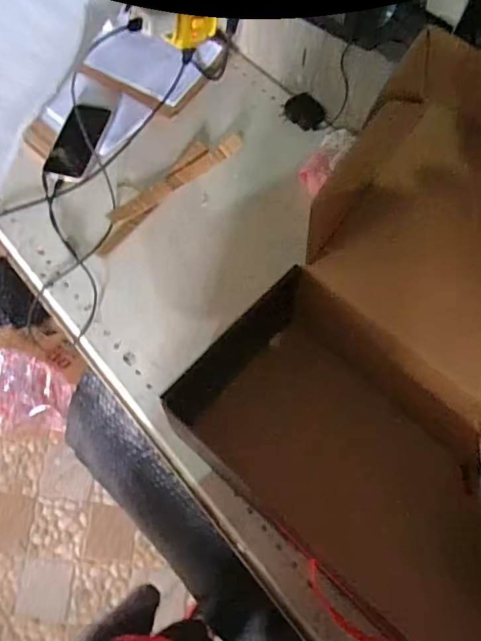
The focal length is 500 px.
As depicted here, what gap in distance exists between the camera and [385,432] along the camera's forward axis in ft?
2.14

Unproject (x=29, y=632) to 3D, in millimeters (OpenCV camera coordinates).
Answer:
(-517, 765, 1232)

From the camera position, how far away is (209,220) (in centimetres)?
77.2

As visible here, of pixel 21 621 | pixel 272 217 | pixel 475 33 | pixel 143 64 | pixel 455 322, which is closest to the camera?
pixel 455 322

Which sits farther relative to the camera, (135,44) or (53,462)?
(53,462)

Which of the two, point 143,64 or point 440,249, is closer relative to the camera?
point 440,249

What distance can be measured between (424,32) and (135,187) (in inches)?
19.42

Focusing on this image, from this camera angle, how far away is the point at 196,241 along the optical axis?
2.487 ft

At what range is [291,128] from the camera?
2.770 feet

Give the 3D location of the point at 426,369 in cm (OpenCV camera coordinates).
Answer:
(20.4, 5.3, 55.1)

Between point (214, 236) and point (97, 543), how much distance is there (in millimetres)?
967

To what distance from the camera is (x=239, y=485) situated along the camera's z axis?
600 mm

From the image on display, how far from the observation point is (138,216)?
0.77 meters

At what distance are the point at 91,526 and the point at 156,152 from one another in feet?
3.31

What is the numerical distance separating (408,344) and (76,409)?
60.4 cm

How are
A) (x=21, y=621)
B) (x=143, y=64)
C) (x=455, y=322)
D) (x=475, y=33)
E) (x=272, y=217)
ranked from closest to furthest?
(x=455, y=322)
(x=475, y=33)
(x=272, y=217)
(x=143, y=64)
(x=21, y=621)

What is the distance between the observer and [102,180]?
2.623 feet

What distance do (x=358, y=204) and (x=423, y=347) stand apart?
175 mm

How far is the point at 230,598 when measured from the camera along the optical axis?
74.6 cm

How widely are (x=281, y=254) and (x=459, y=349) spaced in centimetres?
30.0

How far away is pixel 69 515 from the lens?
53.29 inches

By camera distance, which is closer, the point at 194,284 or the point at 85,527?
the point at 194,284

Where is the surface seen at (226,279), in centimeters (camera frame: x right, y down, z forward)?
(-2.1, -6.0, 73.4)
